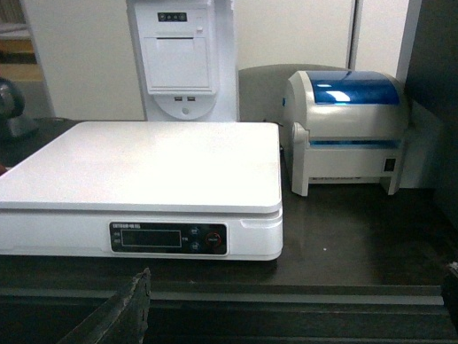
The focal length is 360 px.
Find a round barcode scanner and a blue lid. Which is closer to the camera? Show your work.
Round barcode scanner: pixel (0, 105), depth ≈ 76.4 cm
Blue lid: pixel (357, 91), depth ≈ 52.1 cm
Compare the depths: 52.1 < 76.4
Answer: blue lid
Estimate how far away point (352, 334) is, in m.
0.436
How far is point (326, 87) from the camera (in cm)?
52.8
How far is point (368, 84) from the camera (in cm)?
53.2
